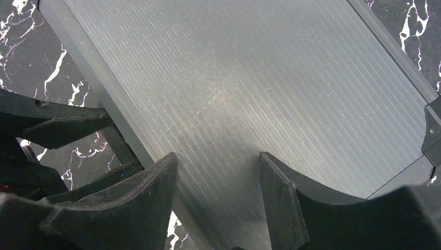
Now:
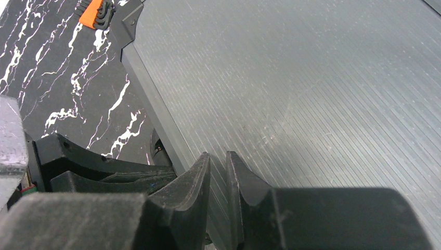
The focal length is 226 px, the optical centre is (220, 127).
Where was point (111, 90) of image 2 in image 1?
[44, 60]
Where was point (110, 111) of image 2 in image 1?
[46, 83]
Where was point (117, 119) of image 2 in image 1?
[56, 92]
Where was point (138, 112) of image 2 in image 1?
[80, 83]
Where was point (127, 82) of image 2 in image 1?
[63, 51]
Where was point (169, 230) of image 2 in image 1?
on the gripper
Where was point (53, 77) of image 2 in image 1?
out of view
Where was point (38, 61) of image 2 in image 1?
out of view
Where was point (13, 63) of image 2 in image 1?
out of view
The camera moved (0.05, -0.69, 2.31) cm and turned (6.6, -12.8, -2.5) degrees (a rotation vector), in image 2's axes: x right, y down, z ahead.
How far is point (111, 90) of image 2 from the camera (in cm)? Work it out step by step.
Same point in image 1: (44, 60)
Lens distortion: small
With the camera's turn undone = (44, 60) rotated by (-6.6, 12.8, 2.5) degrees = (119, 89)
Disparity in x = 119 − 111 = 8 px, too small to triangulate
Depth ≈ 32.2 cm
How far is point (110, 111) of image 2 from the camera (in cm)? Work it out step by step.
Same point in image 1: (46, 83)
Lens distortion: small
With the camera's turn undone = (46, 83) rotated by (-6.6, 12.8, 2.5) degrees = (119, 108)
Disparity in x = 119 − 110 = 9 px, too small to triangulate
Depth ≈ 31.7 cm
